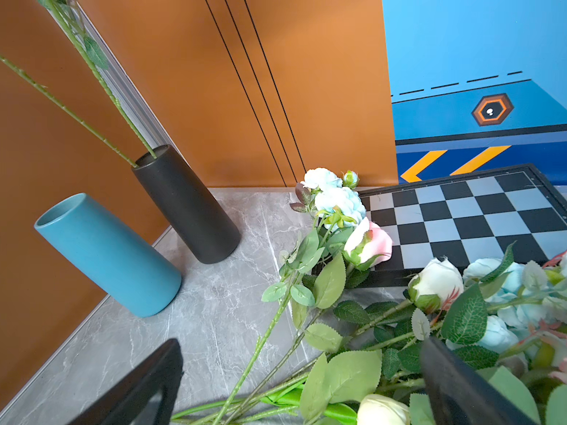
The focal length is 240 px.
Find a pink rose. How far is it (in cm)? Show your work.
Location: (370, 243)
Edges: (355, 265), (382, 229)
Size in the image = sqrt((382 - 355)^2 + (265 - 229)^2) = 45 px
Actual size ≈ 5.3 cm
Distance from the camera = focal length * actual size / size in the image = 240 * 5.3 / 45 = 28.3 cm
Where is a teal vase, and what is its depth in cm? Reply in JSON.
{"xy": [85, 231], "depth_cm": 34.1}
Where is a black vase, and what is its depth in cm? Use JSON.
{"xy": [184, 200], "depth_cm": 40.2}
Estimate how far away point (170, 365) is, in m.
0.087
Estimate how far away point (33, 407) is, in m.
0.395
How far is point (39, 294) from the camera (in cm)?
49.3
